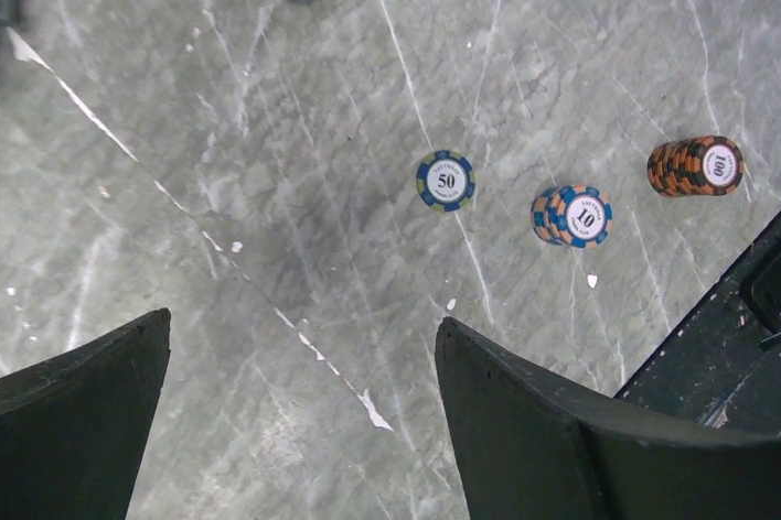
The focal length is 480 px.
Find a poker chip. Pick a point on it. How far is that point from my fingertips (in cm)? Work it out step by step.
Where the fingertips would meet: at (301, 323), depth ≈ 14.9 cm
Poker chip: at (444, 173), depth ≈ 30.7 cm
Ahead = object depth - fingertip depth = 30.7 - 14.9 = 15.8 cm
Right of the fingertips ≈ 8.6 cm
Down from the fingertips ≈ -7.8 cm
Total distance = √(ahead² + right² + down²) = √(15.8² + 8.6² + (-7.8)²) = 19.6 cm
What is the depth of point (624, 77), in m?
0.334
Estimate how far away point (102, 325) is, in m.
0.275
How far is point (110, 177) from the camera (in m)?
0.275
